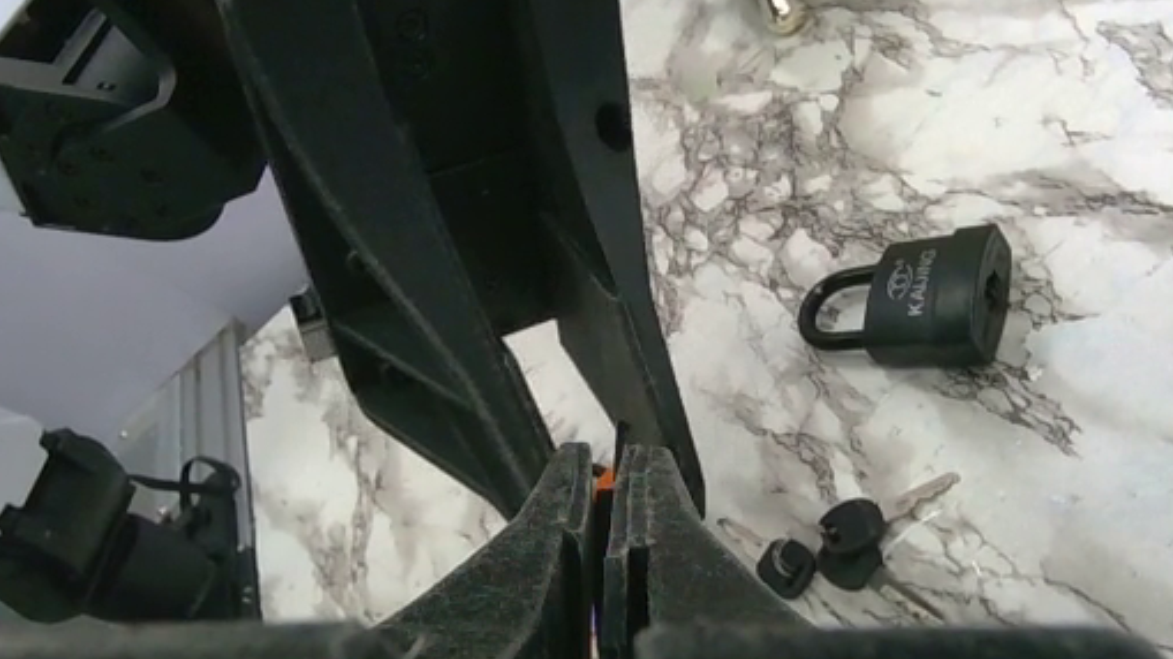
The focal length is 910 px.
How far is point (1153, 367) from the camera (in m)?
0.314
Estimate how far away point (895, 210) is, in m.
0.424
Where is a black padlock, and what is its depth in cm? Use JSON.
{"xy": [936, 291], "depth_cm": 34.9}
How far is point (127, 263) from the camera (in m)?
0.733
